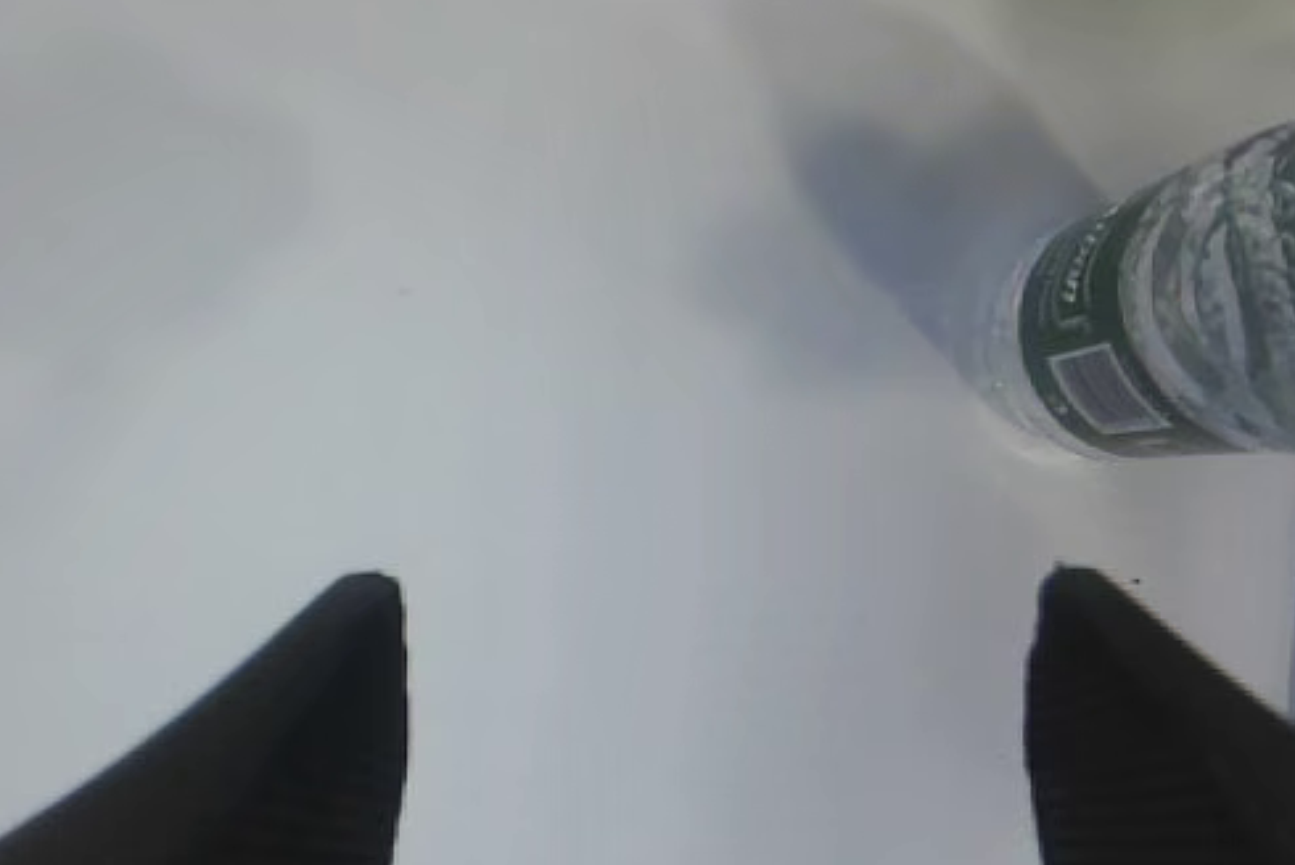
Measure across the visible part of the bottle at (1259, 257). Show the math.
Real span ~ 5.6 cm
Edges: (1256, 137), (1265, 449)
Span in the image = sqrt((1265 - 1256)**2 + (449 - 137)**2) = 312 px
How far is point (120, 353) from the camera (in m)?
0.299
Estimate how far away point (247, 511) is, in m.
0.299
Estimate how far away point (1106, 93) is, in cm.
34.6
